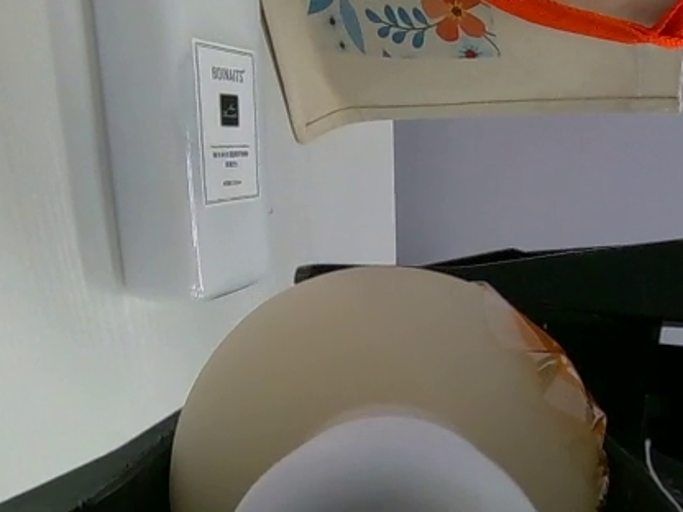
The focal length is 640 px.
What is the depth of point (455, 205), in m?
0.73
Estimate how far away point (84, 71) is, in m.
0.28
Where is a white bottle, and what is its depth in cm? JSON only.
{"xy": [174, 4], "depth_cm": 27.3}
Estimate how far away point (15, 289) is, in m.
0.26
